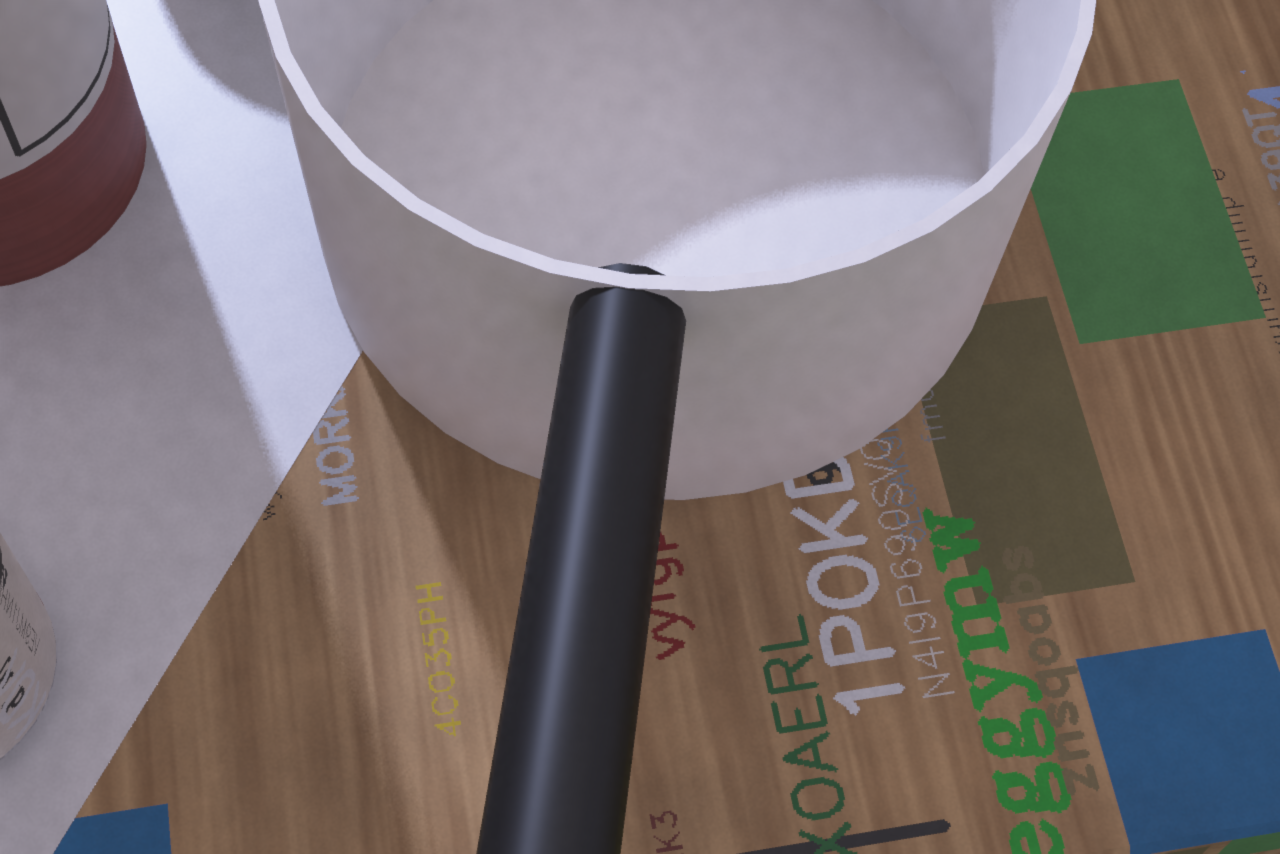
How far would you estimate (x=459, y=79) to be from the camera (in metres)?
0.500

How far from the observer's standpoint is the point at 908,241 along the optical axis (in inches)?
14.75

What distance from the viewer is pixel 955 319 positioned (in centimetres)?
43.7

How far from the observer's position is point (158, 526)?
0.447 metres

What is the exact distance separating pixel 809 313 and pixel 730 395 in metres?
0.032

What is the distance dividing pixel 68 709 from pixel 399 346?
0.341 feet

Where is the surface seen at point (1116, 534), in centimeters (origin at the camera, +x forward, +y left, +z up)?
(45.4, -10.7, -2.4)

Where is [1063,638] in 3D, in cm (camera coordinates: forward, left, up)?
(44.2, -9.3, -4.6)

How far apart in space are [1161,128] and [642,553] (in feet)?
0.764

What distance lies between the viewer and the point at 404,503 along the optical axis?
0.452m

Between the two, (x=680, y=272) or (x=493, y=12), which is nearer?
(x=680, y=272)

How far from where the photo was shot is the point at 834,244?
0.482 meters

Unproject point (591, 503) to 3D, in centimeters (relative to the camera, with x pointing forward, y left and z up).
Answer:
(33.8, 0.8, -1.3)

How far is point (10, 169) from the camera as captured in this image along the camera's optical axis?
1.441 ft

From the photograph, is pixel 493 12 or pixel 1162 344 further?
pixel 493 12

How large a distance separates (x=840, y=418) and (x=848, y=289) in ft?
0.204

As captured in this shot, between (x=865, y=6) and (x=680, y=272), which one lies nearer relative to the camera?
(x=680, y=272)

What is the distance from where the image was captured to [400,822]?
1.372 feet

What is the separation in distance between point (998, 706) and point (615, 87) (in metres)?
0.179

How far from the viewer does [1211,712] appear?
0.435 m

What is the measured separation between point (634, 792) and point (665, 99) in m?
0.175
